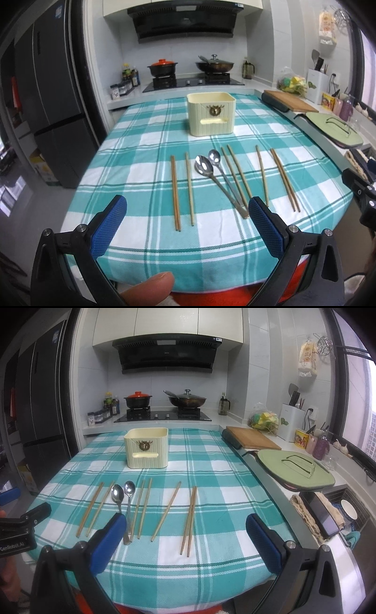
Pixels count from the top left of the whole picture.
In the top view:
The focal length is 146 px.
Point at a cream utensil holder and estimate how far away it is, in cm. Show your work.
Pixel: (211, 117)
Opposite edges: (188, 115), (235, 112)
Span in the image = √((235 - 188)² + (115 - 112)²) = 47 px
Actual span ≈ 15.9 cm
Depth = focal length × actual span / span in the image = 146 × 15.9 / 47 = 49.4 cm
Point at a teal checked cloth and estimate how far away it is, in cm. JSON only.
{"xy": [141, 146], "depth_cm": 49.2}
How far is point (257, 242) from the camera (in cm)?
20.9
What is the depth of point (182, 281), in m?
0.171
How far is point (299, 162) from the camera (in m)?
0.358
